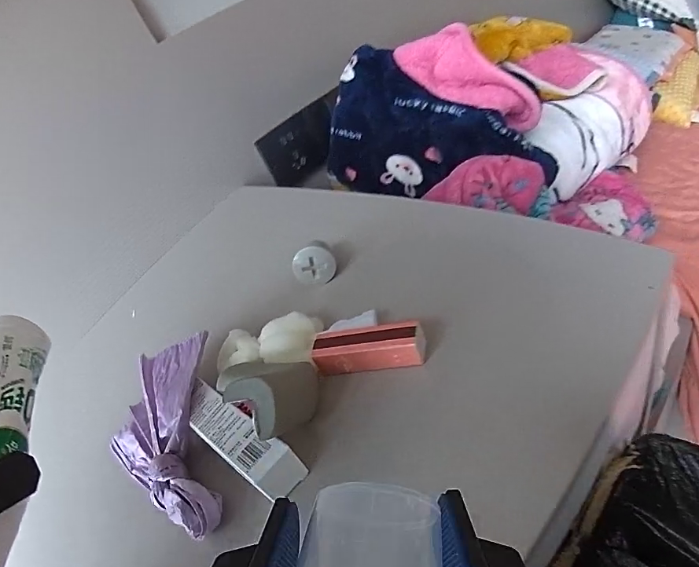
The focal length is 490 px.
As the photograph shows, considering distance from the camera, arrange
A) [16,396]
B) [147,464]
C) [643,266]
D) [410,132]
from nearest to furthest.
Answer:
[16,396]
[643,266]
[147,464]
[410,132]

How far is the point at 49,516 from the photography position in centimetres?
30.1

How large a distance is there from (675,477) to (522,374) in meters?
0.14

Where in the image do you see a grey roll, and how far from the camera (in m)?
[281, 396], 0.233 m

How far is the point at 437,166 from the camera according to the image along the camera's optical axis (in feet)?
1.73

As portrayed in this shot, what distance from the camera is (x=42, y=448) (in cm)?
37.1

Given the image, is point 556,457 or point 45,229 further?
point 45,229

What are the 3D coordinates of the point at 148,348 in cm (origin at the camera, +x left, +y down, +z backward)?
(18.1, 5.2, -40.9)

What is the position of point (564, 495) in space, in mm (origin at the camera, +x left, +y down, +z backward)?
(-97, 92, -186)

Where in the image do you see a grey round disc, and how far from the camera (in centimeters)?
(314, 264), 36.0 centimeters

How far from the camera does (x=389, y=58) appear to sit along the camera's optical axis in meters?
0.55

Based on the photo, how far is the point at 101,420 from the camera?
362 millimetres

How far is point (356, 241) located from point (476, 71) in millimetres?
259

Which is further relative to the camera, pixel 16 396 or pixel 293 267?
pixel 293 267

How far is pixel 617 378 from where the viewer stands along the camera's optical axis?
8.62 inches

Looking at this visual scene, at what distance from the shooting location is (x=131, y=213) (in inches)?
20.09

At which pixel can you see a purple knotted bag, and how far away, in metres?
[167,427], 0.276 metres

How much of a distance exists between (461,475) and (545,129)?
521 millimetres

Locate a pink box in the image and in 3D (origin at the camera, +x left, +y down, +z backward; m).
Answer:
[371,349], at (-0.012, 0.037, -0.271)

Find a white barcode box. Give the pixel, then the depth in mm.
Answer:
(250, 447), 241 mm

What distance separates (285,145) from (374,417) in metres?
0.47

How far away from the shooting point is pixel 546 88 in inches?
25.12
